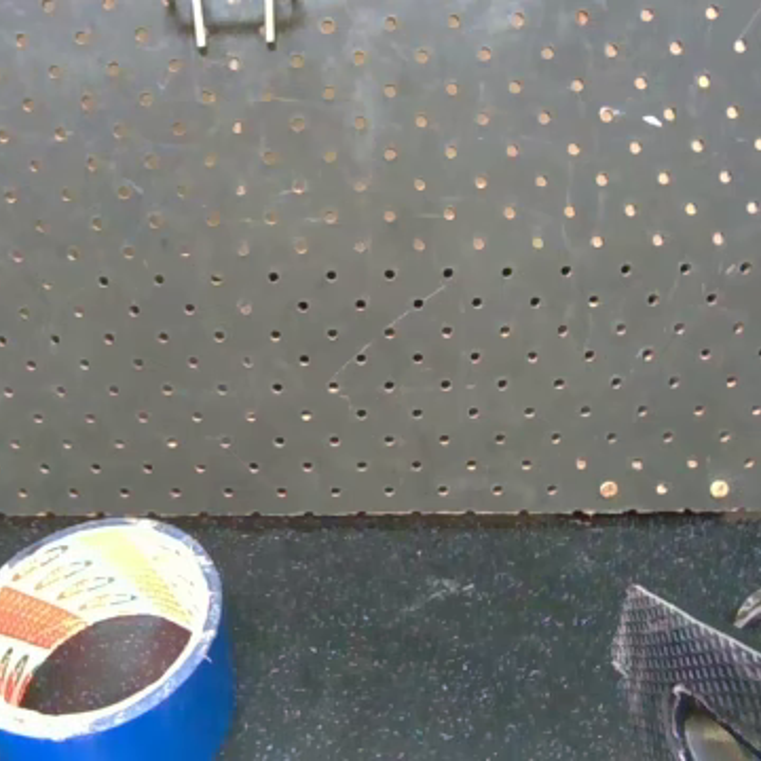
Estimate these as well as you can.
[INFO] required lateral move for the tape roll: left
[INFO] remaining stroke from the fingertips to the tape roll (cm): 13
